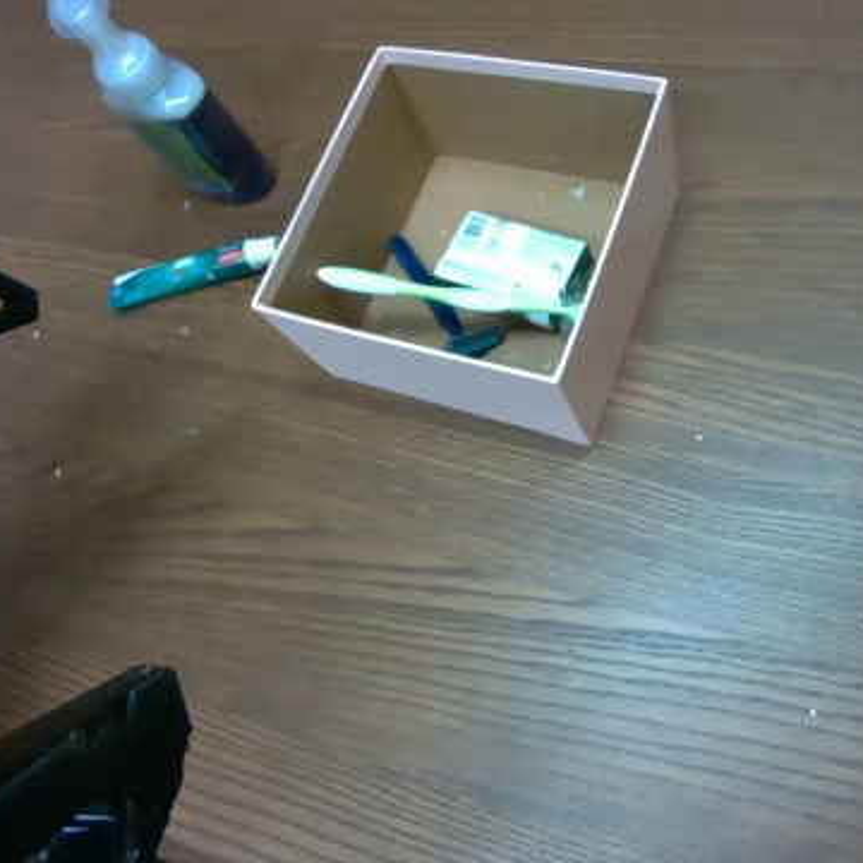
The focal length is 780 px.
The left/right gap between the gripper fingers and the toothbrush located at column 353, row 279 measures 11.8 centimetres left.
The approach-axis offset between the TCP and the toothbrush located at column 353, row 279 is 39.5 centimetres.
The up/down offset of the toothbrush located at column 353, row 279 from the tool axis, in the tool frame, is 4.3 centimetres down.
